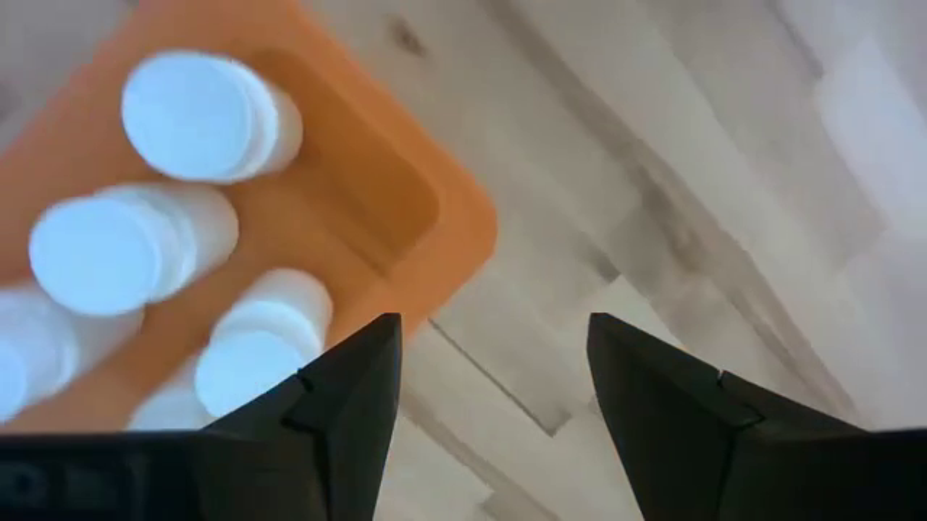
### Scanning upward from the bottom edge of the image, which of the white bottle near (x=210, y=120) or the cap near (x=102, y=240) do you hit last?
the white bottle

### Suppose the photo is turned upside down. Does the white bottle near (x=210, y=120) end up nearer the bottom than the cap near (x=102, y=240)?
yes

